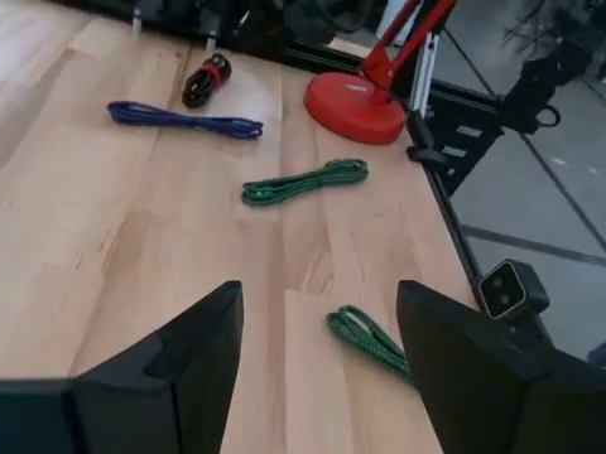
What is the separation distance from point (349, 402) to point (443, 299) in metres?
0.228

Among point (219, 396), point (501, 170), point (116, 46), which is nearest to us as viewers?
point (219, 396)

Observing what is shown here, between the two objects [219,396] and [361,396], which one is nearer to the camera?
[219,396]

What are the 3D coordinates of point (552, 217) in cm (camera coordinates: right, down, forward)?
(146.8, -5.5, 246.0)

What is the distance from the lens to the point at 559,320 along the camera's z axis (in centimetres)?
182.3

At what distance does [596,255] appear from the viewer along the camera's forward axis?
2.319 metres

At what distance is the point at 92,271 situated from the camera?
0.299m

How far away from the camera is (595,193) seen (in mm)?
2885

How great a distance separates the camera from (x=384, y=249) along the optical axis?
42.2 cm

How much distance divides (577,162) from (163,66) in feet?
11.517

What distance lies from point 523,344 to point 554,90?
80.3 centimetres

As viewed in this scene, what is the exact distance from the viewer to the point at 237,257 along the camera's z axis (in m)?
0.353

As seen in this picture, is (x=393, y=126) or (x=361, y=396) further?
(x=393, y=126)

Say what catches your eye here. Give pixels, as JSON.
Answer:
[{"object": "green cable", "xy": [304, 182]}]

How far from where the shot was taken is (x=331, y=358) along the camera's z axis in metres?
0.313

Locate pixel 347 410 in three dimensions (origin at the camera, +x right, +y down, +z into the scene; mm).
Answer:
(31, 130, 289)

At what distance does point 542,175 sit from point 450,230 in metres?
2.762

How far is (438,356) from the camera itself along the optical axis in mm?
85
